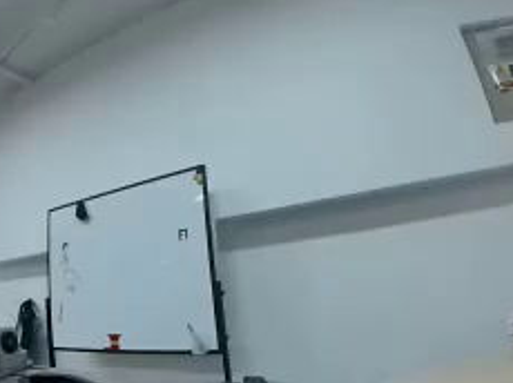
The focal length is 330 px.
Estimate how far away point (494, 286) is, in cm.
133.1
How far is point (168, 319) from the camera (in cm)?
158.0
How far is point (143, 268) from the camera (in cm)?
168.0
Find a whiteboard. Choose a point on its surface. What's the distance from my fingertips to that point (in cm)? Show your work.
Where the fingertips would meet: pixel (230, 378), depth ≈ 10.7 cm
Whiteboard: pixel (132, 275), depth ≈ 170.0 cm
Forward = object depth - fingertip depth = 170.0 - 10.7 = 159.3 cm
Right of the fingertips ≈ -61.4 cm
Down from the fingertips ≈ 23.3 cm
Distance = sqrt(forward^2 + right^2 + down^2) = sqrt(159.3^2 + (-61.4)^2 + 23.3^2) = 172.3 cm
